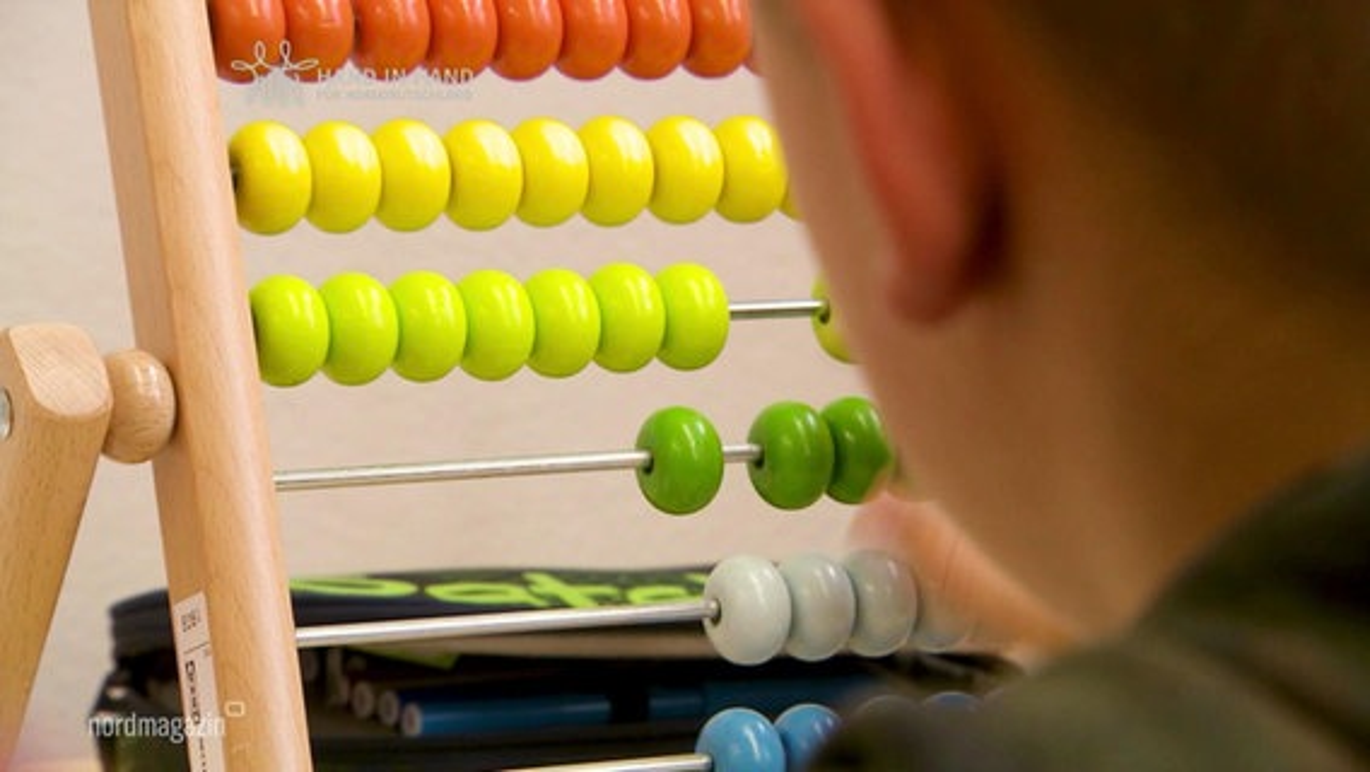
Q: how long the green bead at pixel (360,329) in real life
Answer in centimeters.
A: 2.8
Q: Not the length, the width: how wide is the abacus metal rod at pixel (478,469)? Answer in centimeters.
A: 0.4
Q: Give me the longest visible dimension of the yellow bead at pixel (268,177). Answer in centimeters.
A: 2.8
Q: 5 centimeters wide hole, the white bead at pixel (748,609) pass or not
A: yes
Q: How far is the row of yellow beads at pixel (505,174) away from the abacus metal rod at pixel (478,469)? Answer in centimeters.
A: 7.8
Q: How far does the camera sit from the green bead at pixel (360,329)? Answer in centimeters.
A: 88.8
